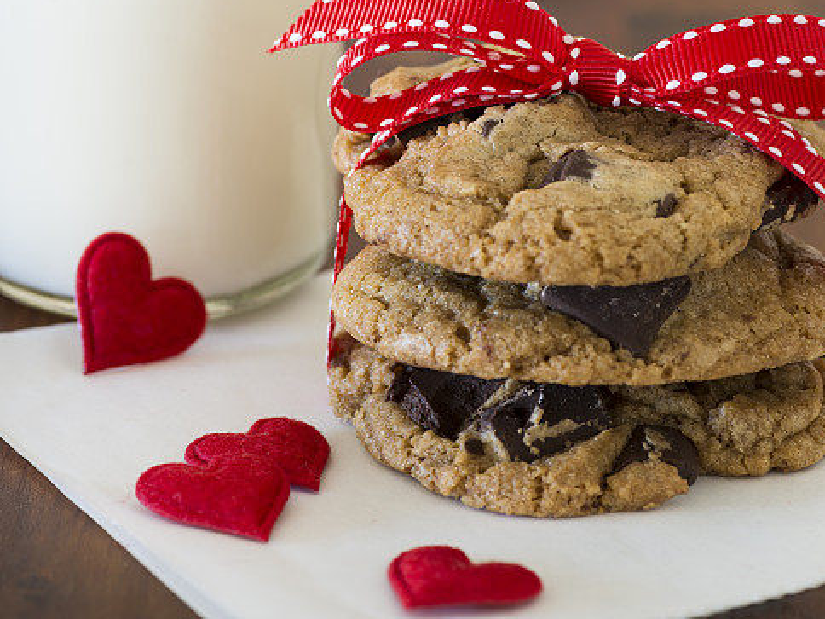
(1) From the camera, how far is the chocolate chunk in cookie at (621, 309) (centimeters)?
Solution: 46
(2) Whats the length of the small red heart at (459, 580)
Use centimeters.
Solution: 2
